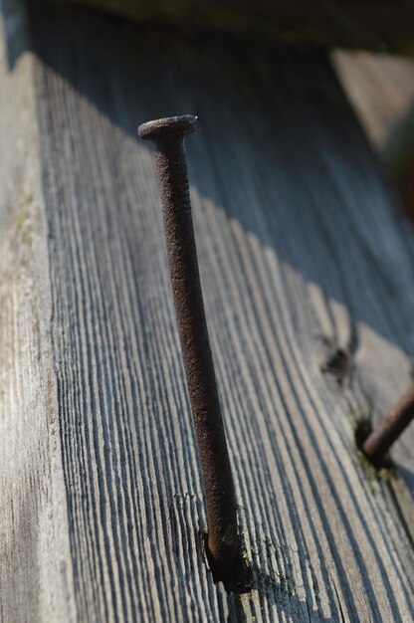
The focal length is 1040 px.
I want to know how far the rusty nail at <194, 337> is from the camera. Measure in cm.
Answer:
14.1 centimetres
